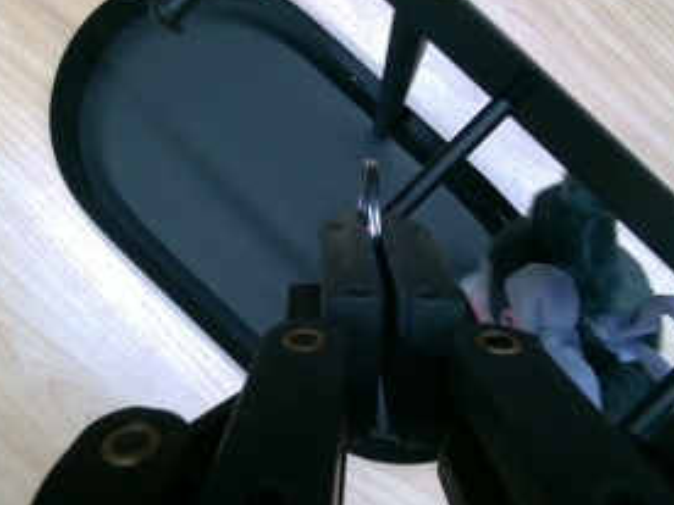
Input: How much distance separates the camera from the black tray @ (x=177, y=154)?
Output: Maybe 29.7 cm.
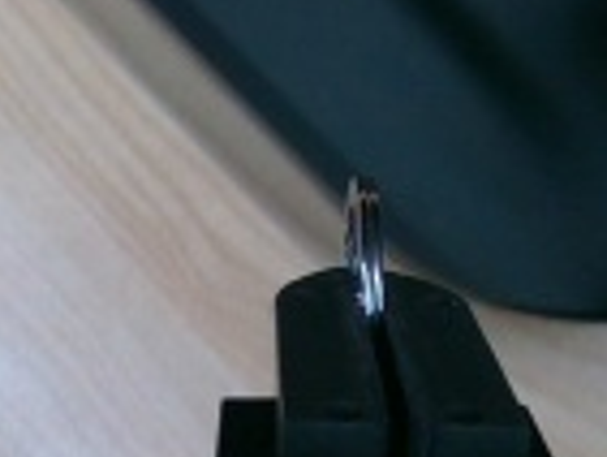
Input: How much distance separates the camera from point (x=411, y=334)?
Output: Maybe 9.5 cm.
